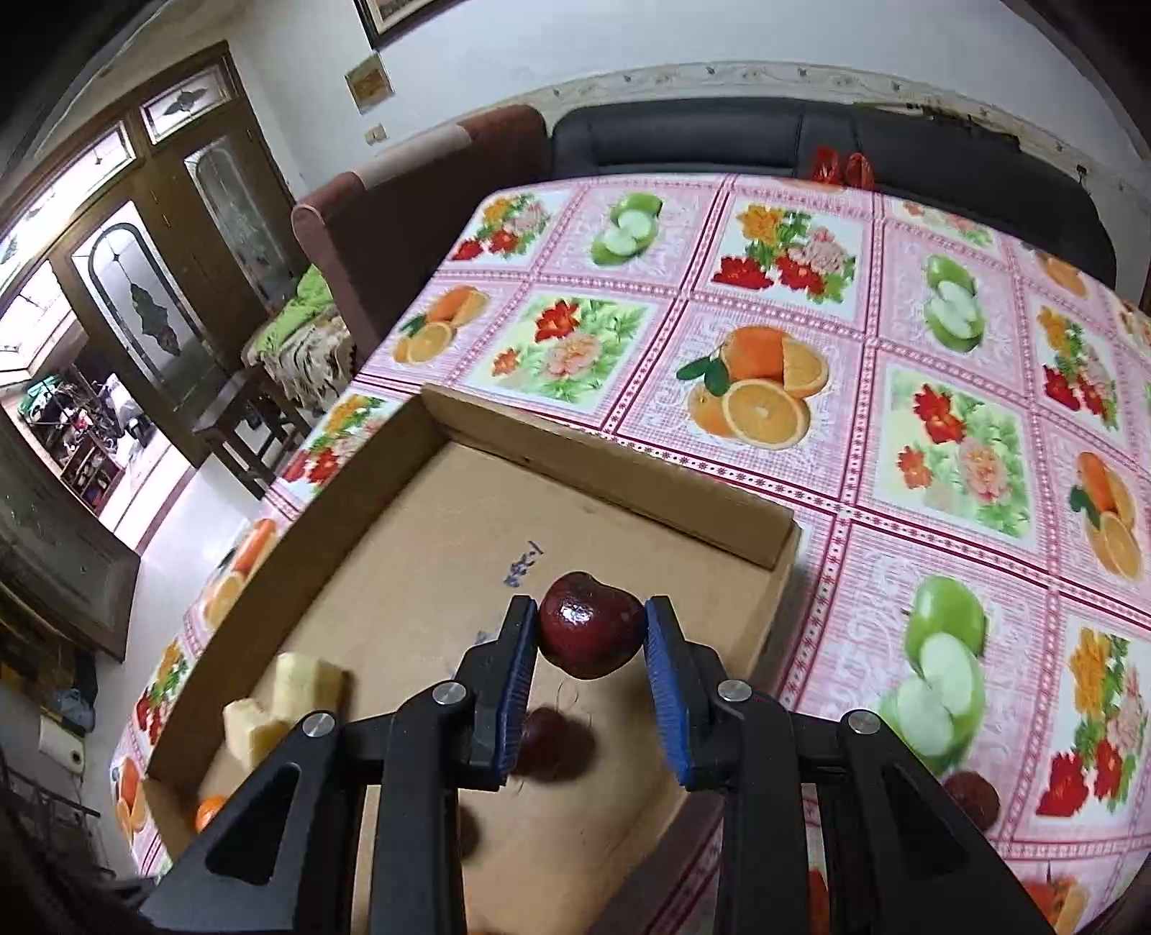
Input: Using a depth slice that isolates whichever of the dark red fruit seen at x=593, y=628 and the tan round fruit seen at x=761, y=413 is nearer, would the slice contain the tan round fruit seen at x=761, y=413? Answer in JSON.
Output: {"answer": "no"}
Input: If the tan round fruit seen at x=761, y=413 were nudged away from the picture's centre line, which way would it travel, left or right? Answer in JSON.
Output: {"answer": "right"}
